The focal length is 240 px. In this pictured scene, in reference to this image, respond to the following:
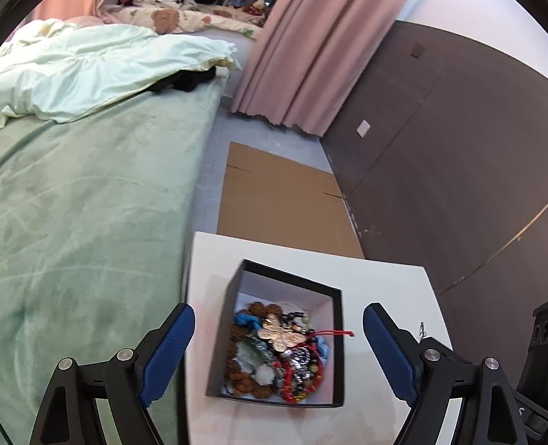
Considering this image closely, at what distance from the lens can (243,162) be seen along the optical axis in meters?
1.21

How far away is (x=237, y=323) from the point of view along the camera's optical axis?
0.20 meters

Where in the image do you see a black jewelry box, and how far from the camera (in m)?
(337, 312), 0.213 m

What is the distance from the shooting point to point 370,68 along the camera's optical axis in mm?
1282

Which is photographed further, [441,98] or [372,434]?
[441,98]

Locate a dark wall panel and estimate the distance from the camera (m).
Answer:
(449, 165), 0.718 m

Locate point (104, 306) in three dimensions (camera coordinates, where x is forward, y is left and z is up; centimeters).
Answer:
(17.2, 16.2, -7.6)

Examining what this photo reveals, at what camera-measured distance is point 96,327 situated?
155mm

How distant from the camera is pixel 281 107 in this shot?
1.47m

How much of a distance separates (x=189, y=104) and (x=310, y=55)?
1.10 meters

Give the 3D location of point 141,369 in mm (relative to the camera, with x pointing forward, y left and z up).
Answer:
(59, 45, -48)

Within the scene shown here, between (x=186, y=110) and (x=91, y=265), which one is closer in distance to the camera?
(x=91, y=265)

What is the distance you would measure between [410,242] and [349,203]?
0.49m

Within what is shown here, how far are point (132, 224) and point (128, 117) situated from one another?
281 millimetres

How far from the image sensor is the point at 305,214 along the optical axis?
1126 mm

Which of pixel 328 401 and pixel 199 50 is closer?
pixel 328 401

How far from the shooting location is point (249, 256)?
0.927 feet

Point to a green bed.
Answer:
(64, 212)

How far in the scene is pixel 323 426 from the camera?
173 millimetres

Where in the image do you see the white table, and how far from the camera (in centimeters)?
(383,281), 35.3 centimeters

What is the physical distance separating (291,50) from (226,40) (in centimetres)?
41.3
